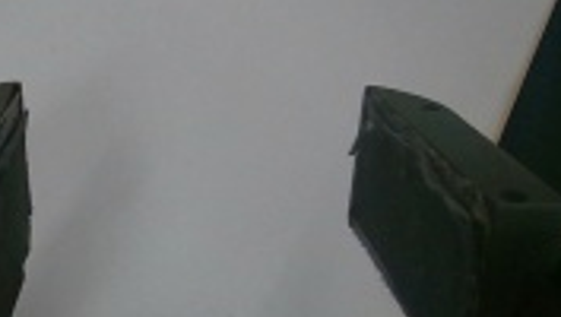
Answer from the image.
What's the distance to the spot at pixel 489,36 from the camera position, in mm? roughly 230 mm
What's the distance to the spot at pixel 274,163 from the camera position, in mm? roughly 180 mm
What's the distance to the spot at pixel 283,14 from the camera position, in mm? roughly 197 mm
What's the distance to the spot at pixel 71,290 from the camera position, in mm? roughly 146 mm
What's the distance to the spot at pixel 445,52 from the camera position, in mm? roughly 219 mm
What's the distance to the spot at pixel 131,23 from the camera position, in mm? roughly 175 mm
